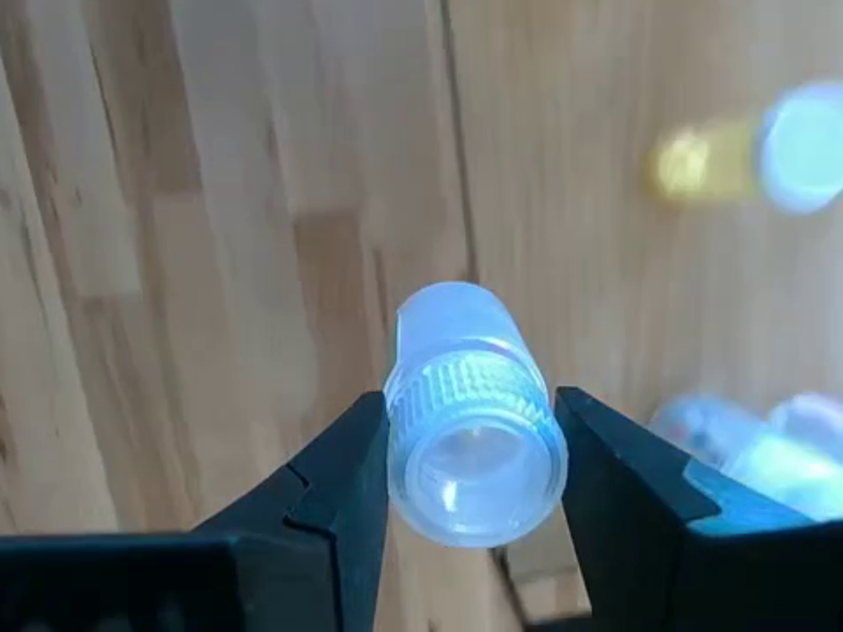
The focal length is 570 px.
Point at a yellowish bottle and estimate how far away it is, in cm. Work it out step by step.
Pixel: (789, 155)
Opposite edges: (800, 88), (828, 200)
Size in pixels = √((828 - 800)² + (200 - 88)²) = 115 px
Actual size ≈ 4.0 cm
Distance from the camera = focal length · actual size / size in pixels = 570 · 4.0 / 115 = 19.8 cm
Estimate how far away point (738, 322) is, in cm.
20.7
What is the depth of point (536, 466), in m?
0.095
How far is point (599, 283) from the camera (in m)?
0.199
